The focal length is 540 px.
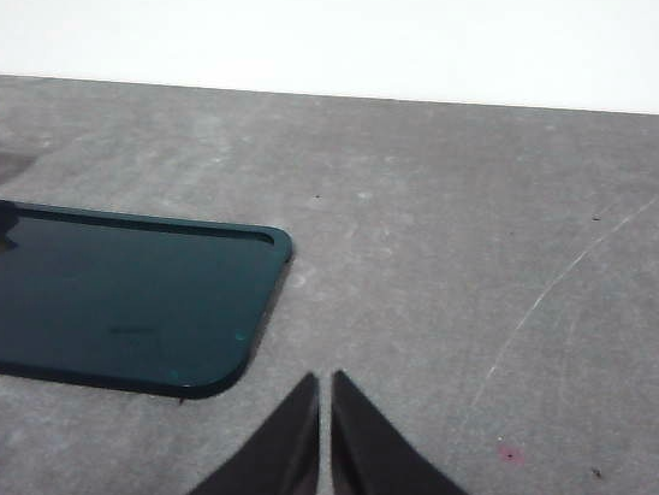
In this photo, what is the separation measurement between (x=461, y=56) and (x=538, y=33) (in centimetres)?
8.7

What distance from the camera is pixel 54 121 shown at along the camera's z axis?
607 millimetres

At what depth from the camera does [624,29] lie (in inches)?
24.39

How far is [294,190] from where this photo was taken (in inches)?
18.62

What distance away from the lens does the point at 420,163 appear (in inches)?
20.78

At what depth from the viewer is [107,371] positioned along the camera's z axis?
0.277m

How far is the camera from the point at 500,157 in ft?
1.793

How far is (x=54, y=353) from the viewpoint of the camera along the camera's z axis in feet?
0.950

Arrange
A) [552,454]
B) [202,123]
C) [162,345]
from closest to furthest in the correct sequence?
[552,454] < [162,345] < [202,123]

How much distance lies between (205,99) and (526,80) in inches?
15.50

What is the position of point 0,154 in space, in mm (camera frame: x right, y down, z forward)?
(-317, -89, 524)

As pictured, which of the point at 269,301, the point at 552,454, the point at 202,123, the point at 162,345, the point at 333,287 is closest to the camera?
the point at 552,454

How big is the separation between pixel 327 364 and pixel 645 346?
0.595 ft

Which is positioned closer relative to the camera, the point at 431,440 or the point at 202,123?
the point at 431,440

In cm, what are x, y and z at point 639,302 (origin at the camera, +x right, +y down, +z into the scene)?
(19.5, 3.5, 34.6)

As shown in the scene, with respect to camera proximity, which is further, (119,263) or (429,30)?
(429,30)

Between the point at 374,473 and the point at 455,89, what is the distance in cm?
65.9

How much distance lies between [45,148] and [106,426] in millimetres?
381

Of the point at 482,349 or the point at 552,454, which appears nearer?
the point at 552,454

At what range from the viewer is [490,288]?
1.167 feet

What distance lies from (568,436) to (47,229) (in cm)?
36.7

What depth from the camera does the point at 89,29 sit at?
27.86 inches

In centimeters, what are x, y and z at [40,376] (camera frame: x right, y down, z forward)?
(-15.0, 6.7, 27.9)
